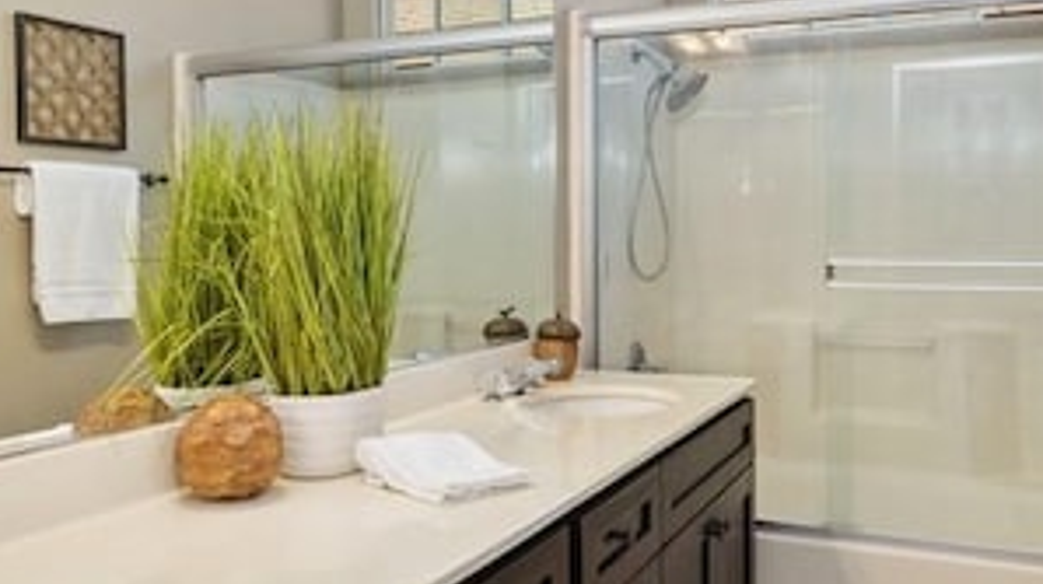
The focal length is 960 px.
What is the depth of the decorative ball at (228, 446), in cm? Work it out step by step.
Edges: (228, 390), (228, 502)
True size ≈ 16.6 cm
Size in the image = 502 - 390 = 112 px
Distance = focal length · true size / size in the image = 960 · 16.6 / 112 = 142.3 cm
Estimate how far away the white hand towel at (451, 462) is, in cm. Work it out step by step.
Edges: (356, 462), (526, 471)
True size ≈ 26.9 cm
Size in the image = √((526 - 356)² + (471 - 462)²) = 170 px
Distance = focal length · true size / size in the image = 960 · 26.9 / 170 = 151.9 cm
